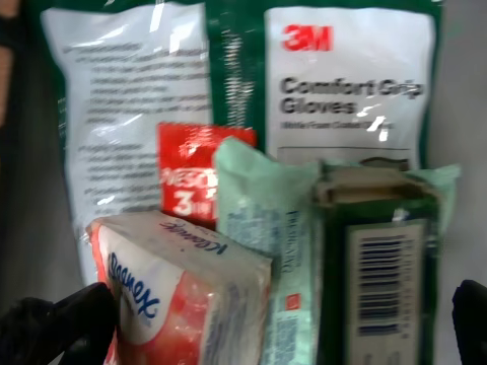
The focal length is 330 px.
> Explaining to a person looking back at the camera: is the green packet at pixel (324, 62) on their left or right relative to the red sachet at pixel (189, 141)?
left
> To swap the red sachet at pixel (189, 141) and the green packet at pixel (324, 62), which way should someone at the camera slide the red sachet at pixel (189, 141), left or right?
right
> With sorted(objs, key=lambda o: o.x), would the barcode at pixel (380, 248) appear after or before a detection at the image's centre column?
after
> Suppose the image is cut in two down the middle and only the right piece is saved. Is the barcode in the saved piece?
yes
> Viewed upside down, would the barcode look lower in the photo than the red sachet at pixel (189, 141)?
no
> Suppose a cable pulls the green packet at pixel (324, 62) and the barcode toward the lens at the same speed. Does the barcode arrive first?
yes
